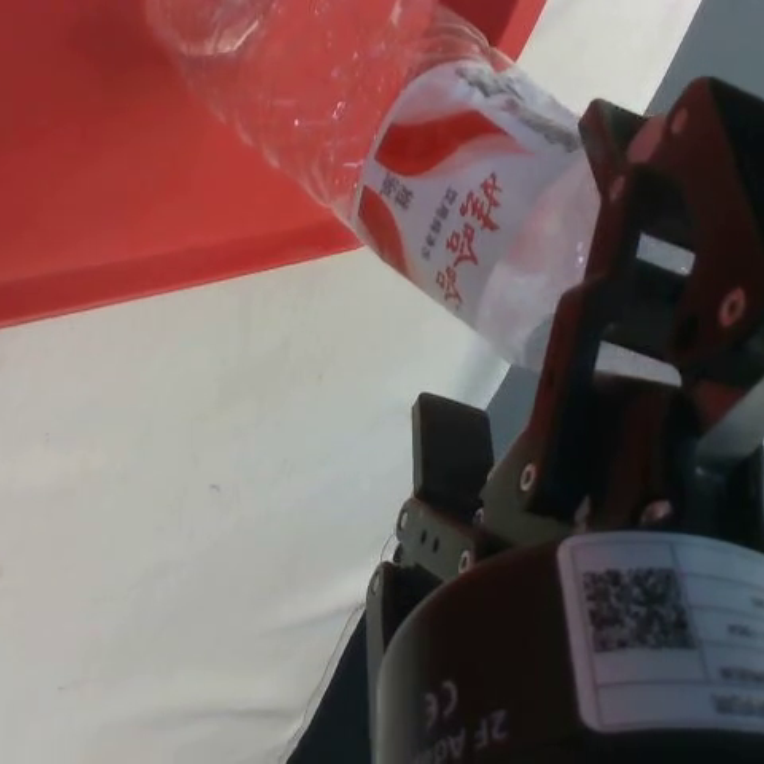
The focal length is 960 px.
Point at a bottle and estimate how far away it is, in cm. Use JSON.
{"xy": [381, 102], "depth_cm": 25.4}
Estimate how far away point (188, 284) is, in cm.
39.1
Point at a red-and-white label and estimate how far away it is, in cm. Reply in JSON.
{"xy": [473, 144], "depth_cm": 23.9}
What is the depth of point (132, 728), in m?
0.707
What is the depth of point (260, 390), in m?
0.521
